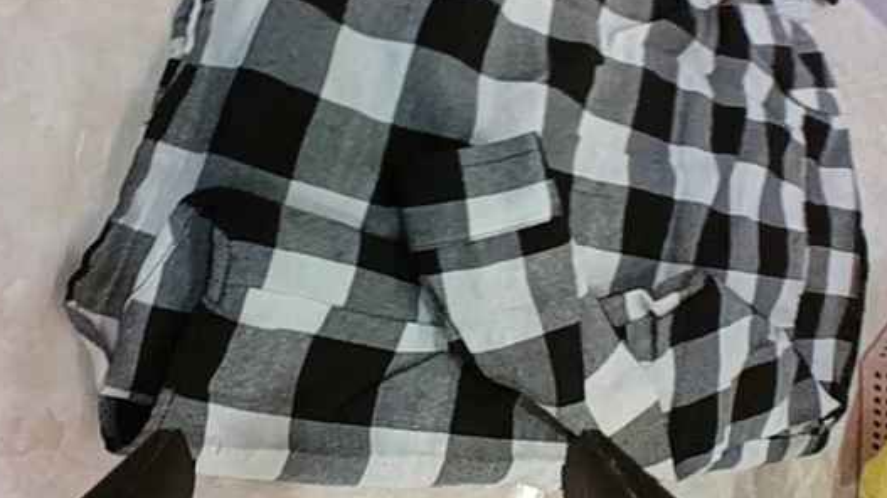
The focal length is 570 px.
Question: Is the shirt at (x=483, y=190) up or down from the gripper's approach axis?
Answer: down

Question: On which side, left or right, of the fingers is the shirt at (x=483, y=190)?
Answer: right

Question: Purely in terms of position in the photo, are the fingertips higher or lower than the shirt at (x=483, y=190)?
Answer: lower

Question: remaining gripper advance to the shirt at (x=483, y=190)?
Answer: 16.6 cm

